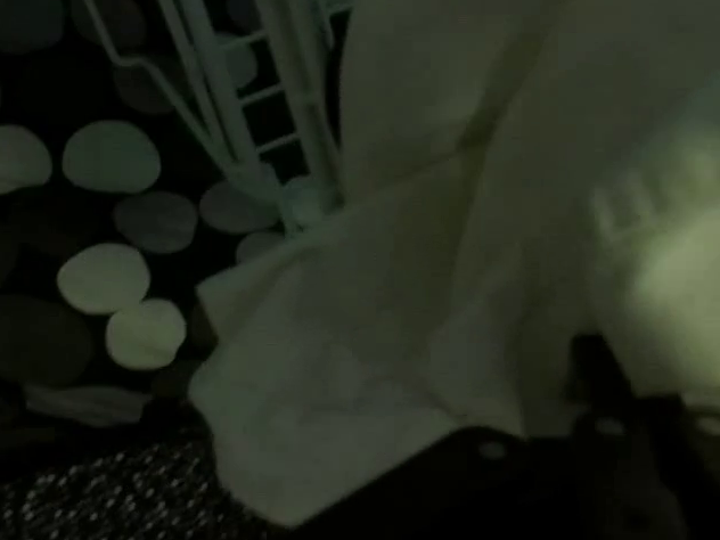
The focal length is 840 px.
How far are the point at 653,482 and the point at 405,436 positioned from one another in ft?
0.280

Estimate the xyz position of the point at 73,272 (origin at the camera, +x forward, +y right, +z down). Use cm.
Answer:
(55.1, -17.8, 0.2)

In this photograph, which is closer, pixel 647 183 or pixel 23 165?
pixel 647 183

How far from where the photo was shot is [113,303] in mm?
570

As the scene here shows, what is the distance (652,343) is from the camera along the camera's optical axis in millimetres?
139

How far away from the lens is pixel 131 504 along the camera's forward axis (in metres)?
0.546

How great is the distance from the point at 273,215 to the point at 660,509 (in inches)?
19.95

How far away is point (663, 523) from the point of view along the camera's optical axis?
0.092 meters

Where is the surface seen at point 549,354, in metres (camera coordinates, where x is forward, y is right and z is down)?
(0.158, 0.037, 0.016)

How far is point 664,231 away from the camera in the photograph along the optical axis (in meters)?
0.135

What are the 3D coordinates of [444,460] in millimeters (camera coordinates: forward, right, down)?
(115, 12, 27)

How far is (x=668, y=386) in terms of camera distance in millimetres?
138

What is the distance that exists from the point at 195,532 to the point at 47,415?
128 millimetres

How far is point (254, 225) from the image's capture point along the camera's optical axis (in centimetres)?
58.6

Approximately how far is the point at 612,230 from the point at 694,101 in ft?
0.079

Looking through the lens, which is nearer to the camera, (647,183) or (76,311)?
(647,183)

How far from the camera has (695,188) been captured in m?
0.132

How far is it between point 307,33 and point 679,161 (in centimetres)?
8.3

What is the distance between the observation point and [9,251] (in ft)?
1.752

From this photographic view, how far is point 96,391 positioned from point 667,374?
1.669ft
